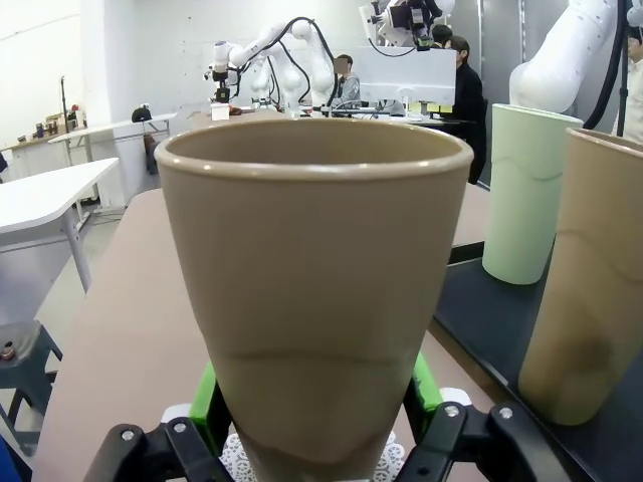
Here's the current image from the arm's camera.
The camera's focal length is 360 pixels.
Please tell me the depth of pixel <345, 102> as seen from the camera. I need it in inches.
89.1 in
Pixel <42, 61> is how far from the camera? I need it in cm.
312.7 cm
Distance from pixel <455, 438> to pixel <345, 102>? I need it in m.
2.397 m
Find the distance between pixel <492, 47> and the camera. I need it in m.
3.068 m
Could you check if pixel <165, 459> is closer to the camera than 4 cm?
nope
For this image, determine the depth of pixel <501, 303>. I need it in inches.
10.9 in
